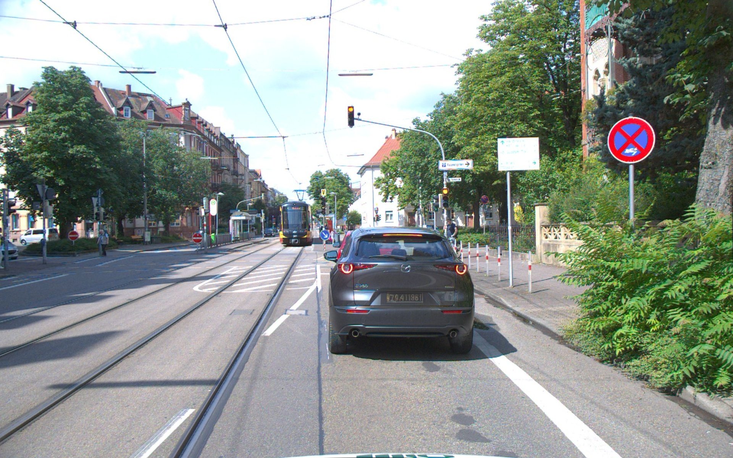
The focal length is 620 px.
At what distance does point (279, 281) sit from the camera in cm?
1766

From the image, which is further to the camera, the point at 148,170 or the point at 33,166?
the point at 148,170

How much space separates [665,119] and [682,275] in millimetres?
5484

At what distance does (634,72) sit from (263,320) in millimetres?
8306

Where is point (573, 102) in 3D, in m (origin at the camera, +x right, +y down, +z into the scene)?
(11.89, -6.92, 36.50)

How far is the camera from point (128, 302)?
13.3 meters

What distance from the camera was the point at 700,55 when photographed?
290 inches

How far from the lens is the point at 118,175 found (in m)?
52.3

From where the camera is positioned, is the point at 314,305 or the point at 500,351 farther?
the point at 314,305

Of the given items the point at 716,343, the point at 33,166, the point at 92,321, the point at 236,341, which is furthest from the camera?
the point at 33,166

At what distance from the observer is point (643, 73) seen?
11891 millimetres

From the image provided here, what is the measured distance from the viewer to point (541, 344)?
8400 millimetres

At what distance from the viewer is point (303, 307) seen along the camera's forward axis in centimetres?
1204

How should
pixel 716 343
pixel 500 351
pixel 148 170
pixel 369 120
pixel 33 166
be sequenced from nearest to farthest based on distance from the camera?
pixel 716 343 < pixel 500 351 < pixel 369 120 < pixel 33 166 < pixel 148 170

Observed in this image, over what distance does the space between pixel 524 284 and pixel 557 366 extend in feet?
27.7

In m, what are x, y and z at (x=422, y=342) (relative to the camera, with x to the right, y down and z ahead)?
(0.64, 1.45, 8.02)

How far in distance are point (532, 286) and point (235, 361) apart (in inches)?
377

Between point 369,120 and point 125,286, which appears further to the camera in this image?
point 369,120

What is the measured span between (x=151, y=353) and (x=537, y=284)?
1004 centimetres

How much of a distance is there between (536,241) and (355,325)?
54.1 ft

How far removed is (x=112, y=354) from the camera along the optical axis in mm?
7525

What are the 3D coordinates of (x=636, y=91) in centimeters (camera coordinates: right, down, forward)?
(486, -235, 1132)

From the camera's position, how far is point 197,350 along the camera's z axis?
7778mm
